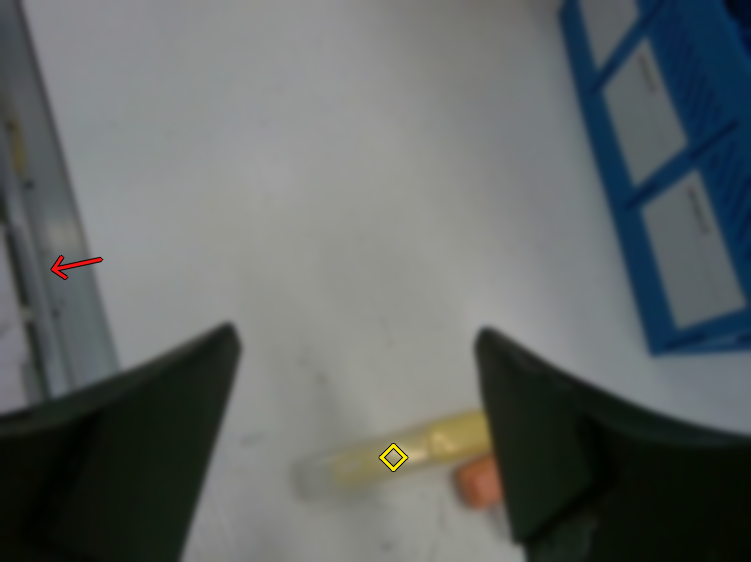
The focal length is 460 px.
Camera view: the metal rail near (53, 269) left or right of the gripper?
left
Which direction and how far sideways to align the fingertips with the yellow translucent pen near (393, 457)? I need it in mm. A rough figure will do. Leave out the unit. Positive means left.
-16
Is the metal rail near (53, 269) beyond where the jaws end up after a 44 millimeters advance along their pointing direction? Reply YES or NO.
YES
